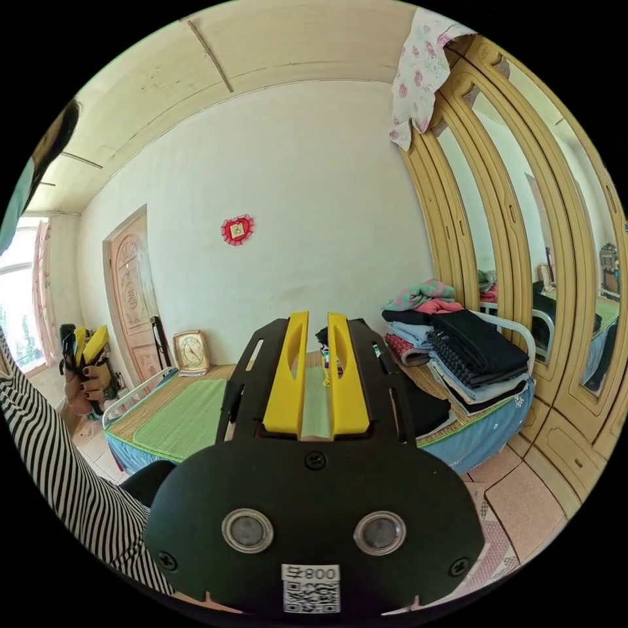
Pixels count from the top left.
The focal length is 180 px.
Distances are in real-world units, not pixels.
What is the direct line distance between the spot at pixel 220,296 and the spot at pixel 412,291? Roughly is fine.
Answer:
about 134 cm
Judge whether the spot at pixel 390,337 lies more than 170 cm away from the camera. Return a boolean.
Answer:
false
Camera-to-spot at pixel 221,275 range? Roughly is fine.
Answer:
about 130 cm
